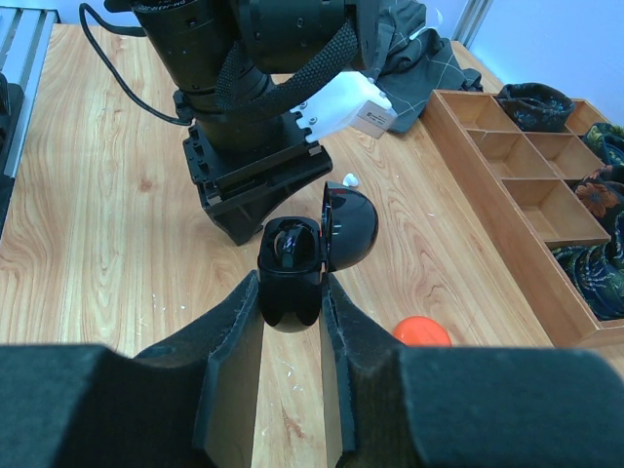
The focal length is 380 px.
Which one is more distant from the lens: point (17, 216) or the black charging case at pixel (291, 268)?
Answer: point (17, 216)
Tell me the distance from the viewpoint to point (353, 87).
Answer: 0.266 meters
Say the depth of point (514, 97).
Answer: 0.514 meters
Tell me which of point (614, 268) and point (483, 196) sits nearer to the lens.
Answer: point (614, 268)
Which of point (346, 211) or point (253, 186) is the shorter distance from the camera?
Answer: point (346, 211)
